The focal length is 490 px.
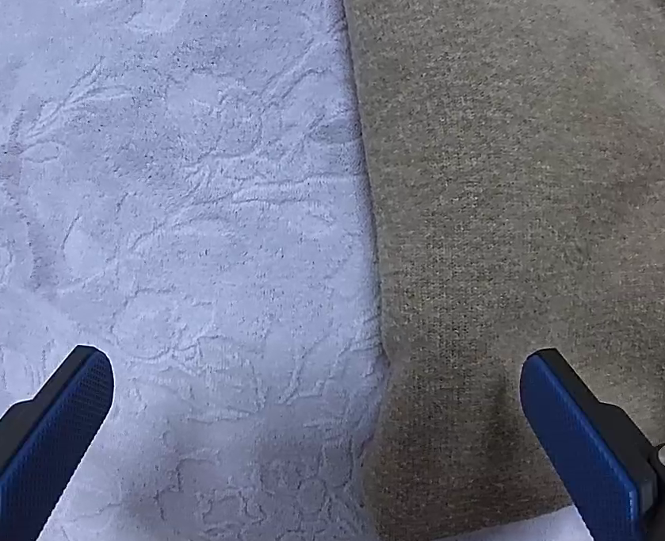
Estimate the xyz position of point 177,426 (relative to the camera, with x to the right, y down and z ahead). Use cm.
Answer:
(-7.5, 7.9, 22.7)

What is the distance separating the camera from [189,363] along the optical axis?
22.6 cm

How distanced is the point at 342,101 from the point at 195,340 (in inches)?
5.28

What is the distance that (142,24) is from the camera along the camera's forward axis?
210mm

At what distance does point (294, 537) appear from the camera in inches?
8.87

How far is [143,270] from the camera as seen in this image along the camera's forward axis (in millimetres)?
227

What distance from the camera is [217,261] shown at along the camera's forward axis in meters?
0.228

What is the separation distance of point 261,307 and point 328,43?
13.1 centimetres

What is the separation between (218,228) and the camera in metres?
0.227

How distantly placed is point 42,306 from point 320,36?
0.659 feet

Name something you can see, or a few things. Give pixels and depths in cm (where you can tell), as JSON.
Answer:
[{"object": "pale lilac bedspread", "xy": [55, 82], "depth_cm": 21.2}, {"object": "olive-brown knitted sweater", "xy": [562, 112]}]

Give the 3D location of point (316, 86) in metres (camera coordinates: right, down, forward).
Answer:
(-0.007, -0.087, 0.221)

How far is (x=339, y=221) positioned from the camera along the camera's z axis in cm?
22.6

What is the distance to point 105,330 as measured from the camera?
22.6cm

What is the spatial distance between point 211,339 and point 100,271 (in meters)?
0.067
